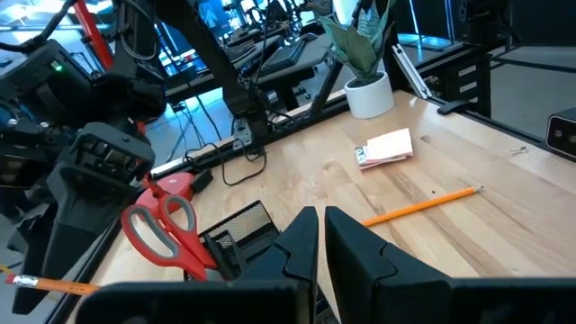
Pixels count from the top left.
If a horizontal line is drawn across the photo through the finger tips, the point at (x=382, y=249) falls below it.
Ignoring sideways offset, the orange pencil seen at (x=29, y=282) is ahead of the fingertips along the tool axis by 69 mm.
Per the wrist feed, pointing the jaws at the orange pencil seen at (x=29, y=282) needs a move down.
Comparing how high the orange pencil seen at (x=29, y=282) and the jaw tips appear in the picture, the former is lower.
